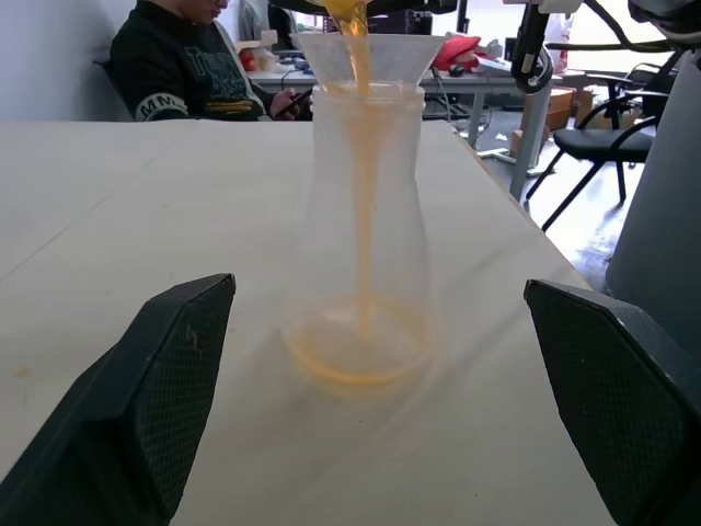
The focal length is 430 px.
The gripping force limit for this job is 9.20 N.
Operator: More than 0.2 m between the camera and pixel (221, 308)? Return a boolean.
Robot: False
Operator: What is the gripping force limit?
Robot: The gripping force limit is 9.20 N.
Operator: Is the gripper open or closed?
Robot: It is open
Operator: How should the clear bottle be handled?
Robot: Grip it gently and keep it upright so that nothing spills.
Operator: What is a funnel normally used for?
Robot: Guiding liquid into a narrow opening
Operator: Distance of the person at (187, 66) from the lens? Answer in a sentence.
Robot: The camera is separated from the person at (187, 66) by 1.007 m.
